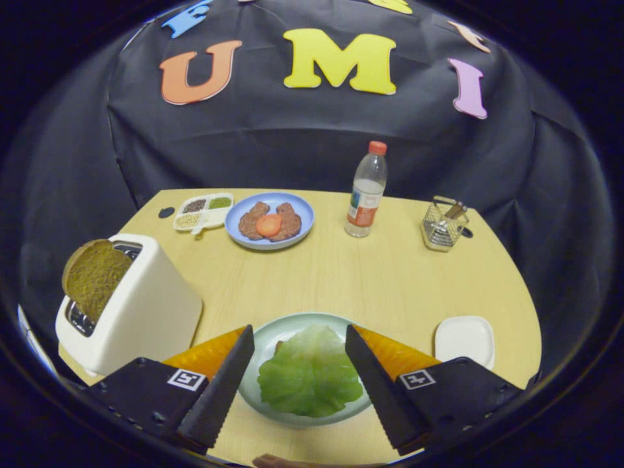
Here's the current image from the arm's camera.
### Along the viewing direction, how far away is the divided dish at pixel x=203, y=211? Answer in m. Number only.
0.495

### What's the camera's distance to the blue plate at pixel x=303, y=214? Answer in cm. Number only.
49.9

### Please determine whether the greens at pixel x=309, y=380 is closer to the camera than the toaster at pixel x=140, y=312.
no

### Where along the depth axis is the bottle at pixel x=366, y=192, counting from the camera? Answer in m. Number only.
0.386

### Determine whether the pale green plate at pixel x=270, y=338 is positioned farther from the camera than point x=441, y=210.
no

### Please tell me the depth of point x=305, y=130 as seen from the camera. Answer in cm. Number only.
60.1

